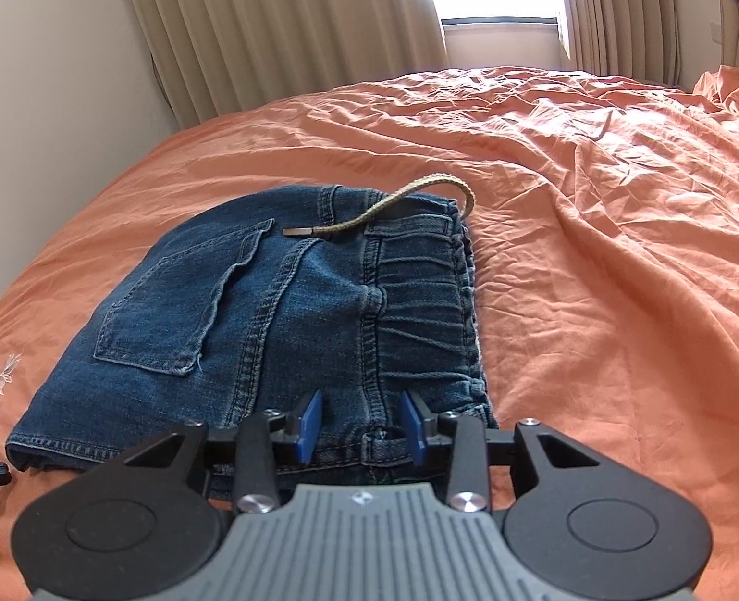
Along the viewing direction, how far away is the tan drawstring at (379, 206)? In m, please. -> 0.225 m.
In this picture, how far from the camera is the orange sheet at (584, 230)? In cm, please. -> 21.6 cm.
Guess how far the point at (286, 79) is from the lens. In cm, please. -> 142.4 cm.
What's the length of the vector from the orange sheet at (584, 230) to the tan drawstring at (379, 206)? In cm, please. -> 14.4 cm.
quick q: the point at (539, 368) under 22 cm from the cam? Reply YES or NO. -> YES.
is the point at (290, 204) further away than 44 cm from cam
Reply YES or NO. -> NO.
